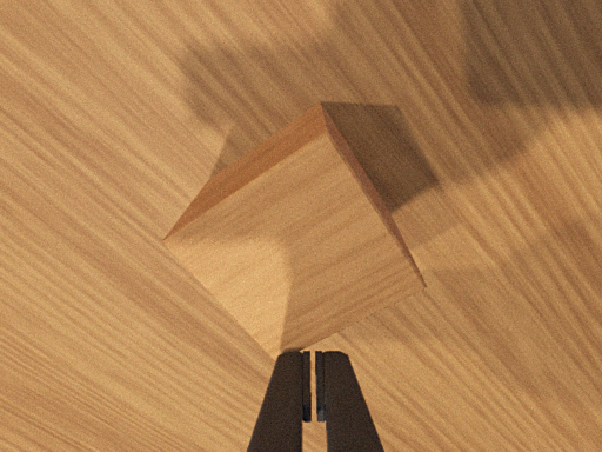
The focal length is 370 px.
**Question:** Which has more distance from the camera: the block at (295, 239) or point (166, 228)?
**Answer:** My answer is point (166, 228).

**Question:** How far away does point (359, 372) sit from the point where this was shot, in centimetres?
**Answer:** Somewhere near 15.4 cm.

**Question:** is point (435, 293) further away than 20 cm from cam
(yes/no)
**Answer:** No.

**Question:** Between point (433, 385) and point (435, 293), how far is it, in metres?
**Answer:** I'd say 0.048 m.

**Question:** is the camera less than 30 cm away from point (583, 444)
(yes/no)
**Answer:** Yes.

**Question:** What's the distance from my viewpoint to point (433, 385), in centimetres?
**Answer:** The depth is 15.6 cm.

